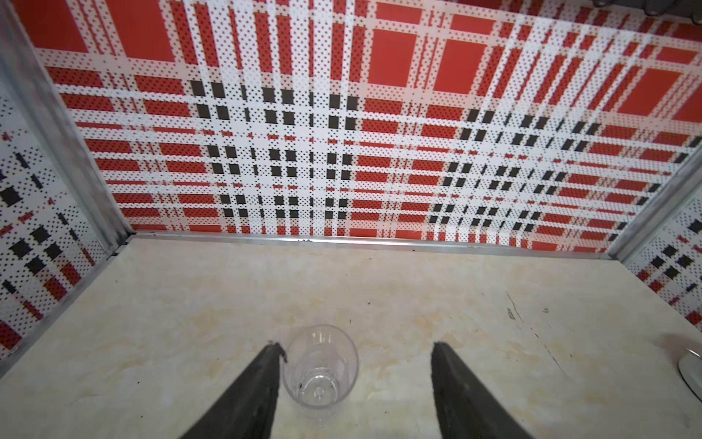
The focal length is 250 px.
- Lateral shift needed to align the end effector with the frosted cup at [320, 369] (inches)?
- 1.9 inches left to line up with the frosted cup at [320, 369].
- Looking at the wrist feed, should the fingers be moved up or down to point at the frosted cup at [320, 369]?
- Shift down, then it points at the frosted cup at [320, 369].
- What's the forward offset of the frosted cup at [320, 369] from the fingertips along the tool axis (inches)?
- Around 6.0 inches to go.
